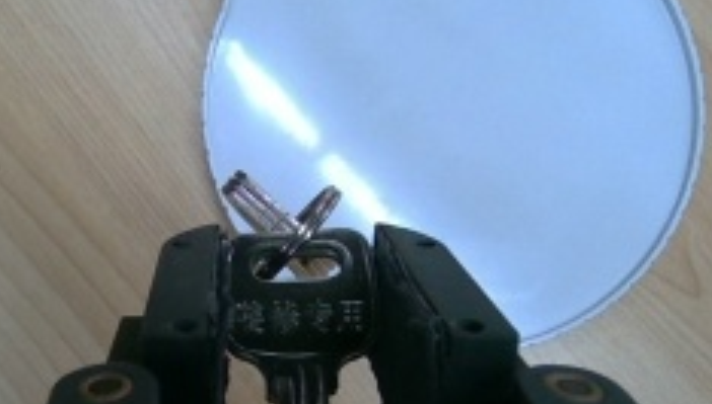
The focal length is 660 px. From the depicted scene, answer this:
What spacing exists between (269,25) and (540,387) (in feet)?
0.592

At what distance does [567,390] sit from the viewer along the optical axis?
74 millimetres

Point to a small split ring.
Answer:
(317,214)

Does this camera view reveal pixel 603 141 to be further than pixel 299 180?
Yes

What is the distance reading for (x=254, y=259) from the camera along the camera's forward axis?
0.355 ft

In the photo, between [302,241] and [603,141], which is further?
[603,141]

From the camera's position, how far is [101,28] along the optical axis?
23.2 centimetres

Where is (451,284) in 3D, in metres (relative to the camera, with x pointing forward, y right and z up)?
(0.089, 0.012, -0.011)

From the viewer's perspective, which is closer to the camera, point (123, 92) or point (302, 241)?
point (302, 241)

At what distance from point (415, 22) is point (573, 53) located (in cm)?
5.7

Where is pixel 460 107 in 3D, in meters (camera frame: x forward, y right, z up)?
(0.239, 0.035, 0.032)

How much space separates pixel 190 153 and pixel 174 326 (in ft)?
0.539

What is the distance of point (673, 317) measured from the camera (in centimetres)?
25.2

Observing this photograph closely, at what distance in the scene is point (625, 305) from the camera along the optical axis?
0.249m

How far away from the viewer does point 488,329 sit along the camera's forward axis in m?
0.079

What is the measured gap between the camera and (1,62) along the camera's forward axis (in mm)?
225

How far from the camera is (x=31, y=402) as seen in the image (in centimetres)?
21.4
